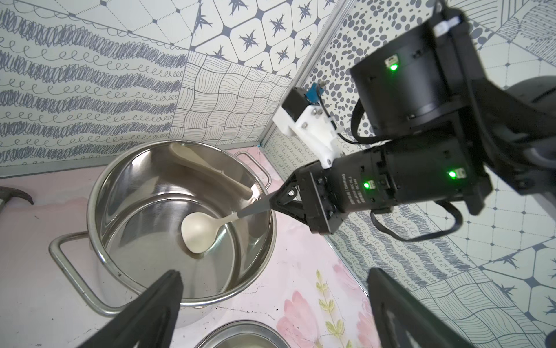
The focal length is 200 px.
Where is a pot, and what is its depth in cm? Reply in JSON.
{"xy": [168, 179], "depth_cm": 41.1}
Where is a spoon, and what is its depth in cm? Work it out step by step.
Location: (199, 225)
Edges: (193, 212), (216, 234)
Span in pixels = sqrt((216 - 193)**2 + (234 - 212)**2) = 32 px
Physical span ~ 7.0 cm
Depth = focal length * physical span / span in pixels = 200 * 7.0 / 32 = 43.8 cm
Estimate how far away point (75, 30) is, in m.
0.29
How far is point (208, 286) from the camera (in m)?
0.38
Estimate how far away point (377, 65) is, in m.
0.14
